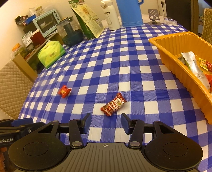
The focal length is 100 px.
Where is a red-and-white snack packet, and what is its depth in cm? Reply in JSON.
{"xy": [113, 104], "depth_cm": 19.3}
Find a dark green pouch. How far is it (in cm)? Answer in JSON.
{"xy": [87, 19], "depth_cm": 41.0}
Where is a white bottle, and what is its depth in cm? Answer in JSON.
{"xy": [109, 15], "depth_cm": 40.2}
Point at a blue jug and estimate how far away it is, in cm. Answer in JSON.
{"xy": [130, 12], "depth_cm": 39.1}
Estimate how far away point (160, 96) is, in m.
0.187
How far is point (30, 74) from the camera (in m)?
0.734
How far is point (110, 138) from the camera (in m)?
0.169
